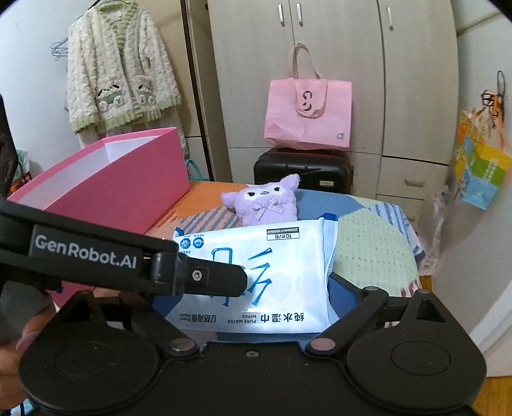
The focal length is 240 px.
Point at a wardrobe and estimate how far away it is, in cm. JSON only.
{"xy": [395, 49], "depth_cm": 59.9}
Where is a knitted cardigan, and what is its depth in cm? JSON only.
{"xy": [121, 80], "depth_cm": 78.7}
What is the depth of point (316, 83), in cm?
74.3
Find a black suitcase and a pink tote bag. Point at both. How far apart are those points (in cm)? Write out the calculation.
Black suitcase: pixel (328, 171), depth ≈ 76.8 cm
Pink tote bag: pixel (308, 113), depth ≈ 77.3 cm
Offset across the image ≈ 22.2 cm
Depth offset = 77.3 − 76.8 = 0.5 cm
Total distance = √(offset across the image² + depth offset²) = √(22.2² + 0.5²) = 22.2 cm
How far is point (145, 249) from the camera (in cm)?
7.3
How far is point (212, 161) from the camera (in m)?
1.29
